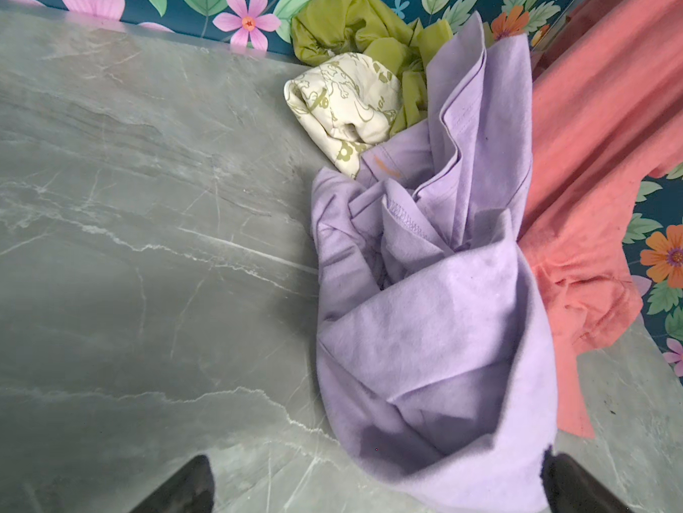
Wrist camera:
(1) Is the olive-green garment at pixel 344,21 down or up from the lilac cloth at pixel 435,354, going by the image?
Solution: up
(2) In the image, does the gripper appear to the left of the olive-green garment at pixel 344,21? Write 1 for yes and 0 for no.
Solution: 0
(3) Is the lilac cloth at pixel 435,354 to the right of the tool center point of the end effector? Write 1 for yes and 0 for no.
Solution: 1
